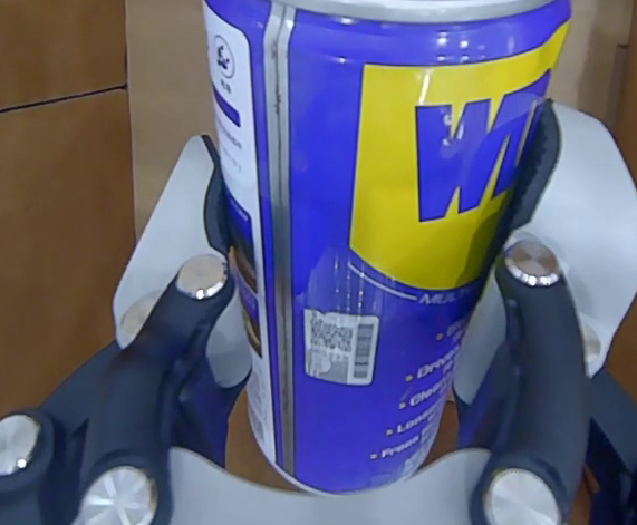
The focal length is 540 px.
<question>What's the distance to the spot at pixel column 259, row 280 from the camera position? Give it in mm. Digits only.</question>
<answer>106</answer>
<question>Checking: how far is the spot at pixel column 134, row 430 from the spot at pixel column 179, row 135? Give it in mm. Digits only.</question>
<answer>200</answer>
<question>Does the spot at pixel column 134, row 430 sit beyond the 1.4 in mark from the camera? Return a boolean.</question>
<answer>true</answer>
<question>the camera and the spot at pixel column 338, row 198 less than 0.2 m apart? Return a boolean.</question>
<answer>true</answer>
